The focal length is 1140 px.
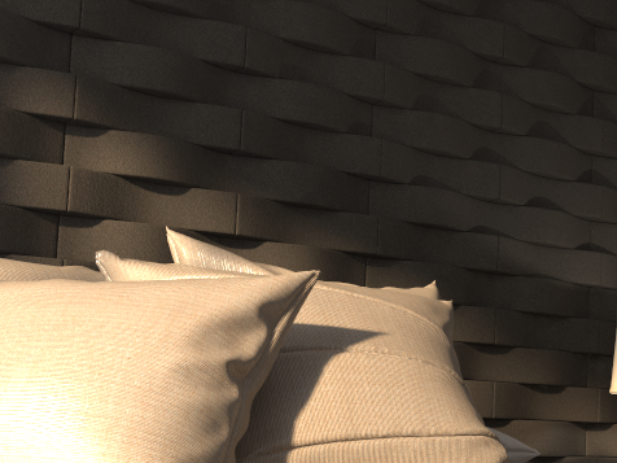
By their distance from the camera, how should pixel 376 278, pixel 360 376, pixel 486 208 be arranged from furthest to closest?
1. pixel 486 208
2. pixel 376 278
3. pixel 360 376

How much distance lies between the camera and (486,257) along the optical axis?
3063 mm

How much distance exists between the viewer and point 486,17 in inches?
126

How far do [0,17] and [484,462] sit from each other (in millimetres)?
1428

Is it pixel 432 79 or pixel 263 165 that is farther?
pixel 432 79

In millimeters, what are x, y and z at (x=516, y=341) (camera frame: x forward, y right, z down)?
(3105, 575, 304)

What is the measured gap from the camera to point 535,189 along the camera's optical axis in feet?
10.6

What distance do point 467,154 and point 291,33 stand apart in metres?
0.60

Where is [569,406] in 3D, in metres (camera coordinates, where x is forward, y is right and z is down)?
(3.19, 0.75, 0.50)

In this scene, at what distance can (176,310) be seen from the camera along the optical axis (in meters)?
1.45

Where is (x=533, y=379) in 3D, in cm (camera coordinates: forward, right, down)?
(311, 62, 41)

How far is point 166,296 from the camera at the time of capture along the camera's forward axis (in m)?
1.47

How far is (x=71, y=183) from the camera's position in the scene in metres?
2.47

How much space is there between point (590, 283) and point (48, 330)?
216cm

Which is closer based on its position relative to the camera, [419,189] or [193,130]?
[193,130]

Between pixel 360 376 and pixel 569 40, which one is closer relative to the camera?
pixel 360 376

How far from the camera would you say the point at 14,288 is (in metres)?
1.56

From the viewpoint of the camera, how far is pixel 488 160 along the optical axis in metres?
3.15

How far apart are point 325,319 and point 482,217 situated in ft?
4.96

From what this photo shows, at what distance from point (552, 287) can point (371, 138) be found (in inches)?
27.9

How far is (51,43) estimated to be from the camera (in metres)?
2.53

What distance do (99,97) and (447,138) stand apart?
3.14 ft

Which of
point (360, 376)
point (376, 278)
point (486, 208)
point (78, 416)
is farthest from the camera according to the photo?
point (486, 208)
